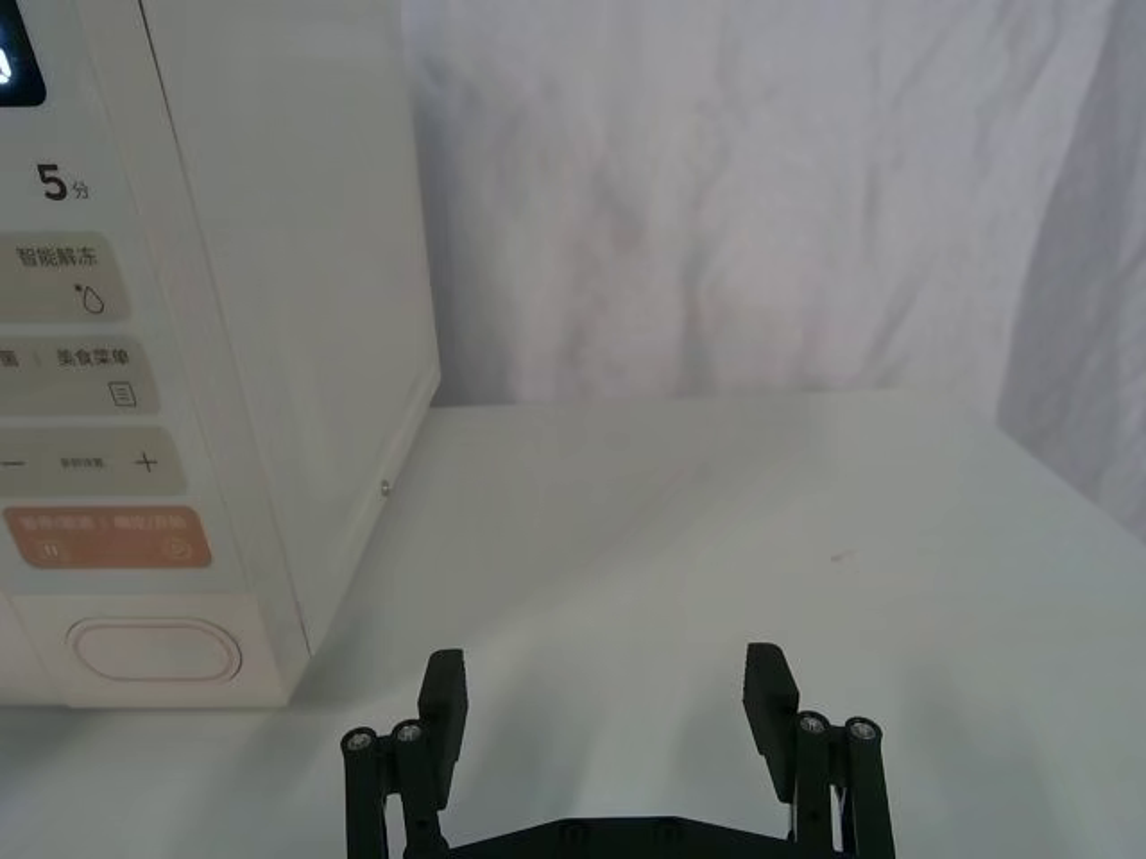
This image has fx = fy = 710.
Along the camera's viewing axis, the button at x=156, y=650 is 9 inches out.
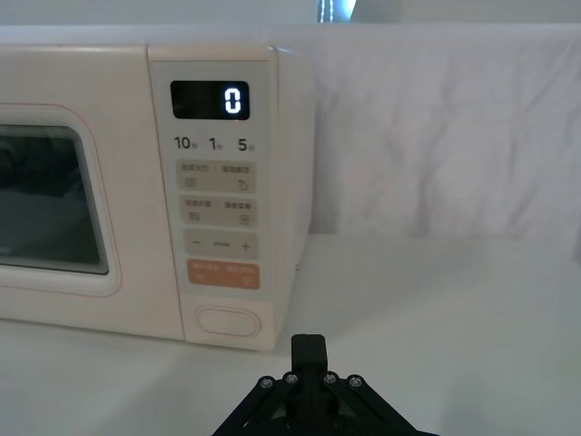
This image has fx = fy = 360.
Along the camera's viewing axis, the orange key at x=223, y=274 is 11 inches out.
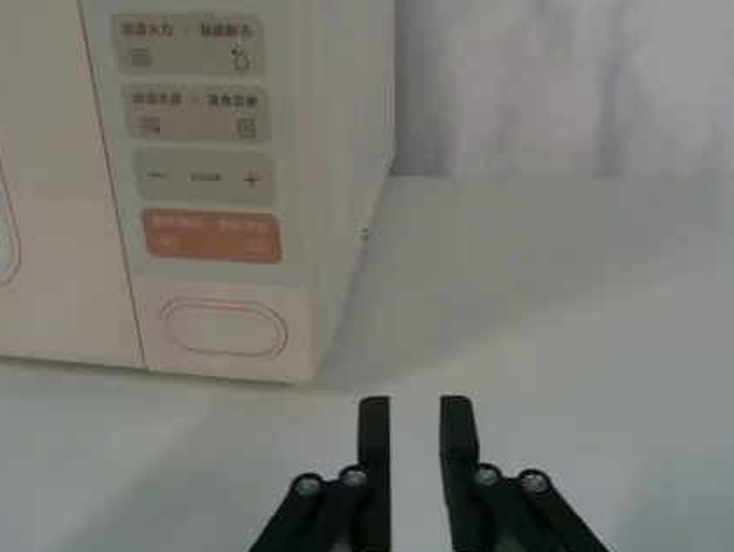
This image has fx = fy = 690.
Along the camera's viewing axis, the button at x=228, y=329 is 12 inches out.
